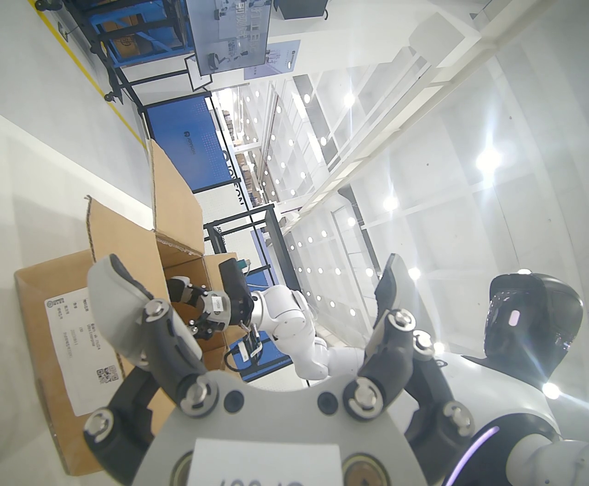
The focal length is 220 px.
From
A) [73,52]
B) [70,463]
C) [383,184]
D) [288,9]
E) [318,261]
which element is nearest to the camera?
[70,463]

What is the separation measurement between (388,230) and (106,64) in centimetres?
599.9

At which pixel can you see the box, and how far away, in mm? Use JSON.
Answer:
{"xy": [60, 321], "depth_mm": 204}

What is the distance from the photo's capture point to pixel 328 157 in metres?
5.831

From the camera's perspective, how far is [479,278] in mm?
4175

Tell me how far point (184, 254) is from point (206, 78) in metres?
3.132

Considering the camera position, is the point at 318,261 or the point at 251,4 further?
the point at 318,261

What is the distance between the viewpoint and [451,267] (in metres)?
4.621

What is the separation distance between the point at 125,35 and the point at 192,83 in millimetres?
763

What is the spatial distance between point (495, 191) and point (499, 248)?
108.5 cm

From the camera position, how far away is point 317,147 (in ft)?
19.137

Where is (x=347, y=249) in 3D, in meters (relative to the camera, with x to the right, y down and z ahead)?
(1.983, 0.068, 6.648)

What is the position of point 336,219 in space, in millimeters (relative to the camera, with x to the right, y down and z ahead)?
(1681, -829, 6720)

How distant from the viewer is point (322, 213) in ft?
23.140

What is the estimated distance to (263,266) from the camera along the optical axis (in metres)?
3.254

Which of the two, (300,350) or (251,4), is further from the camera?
(251,4)

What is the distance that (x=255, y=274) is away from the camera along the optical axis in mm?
3252

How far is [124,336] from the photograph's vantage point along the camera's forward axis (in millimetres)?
80
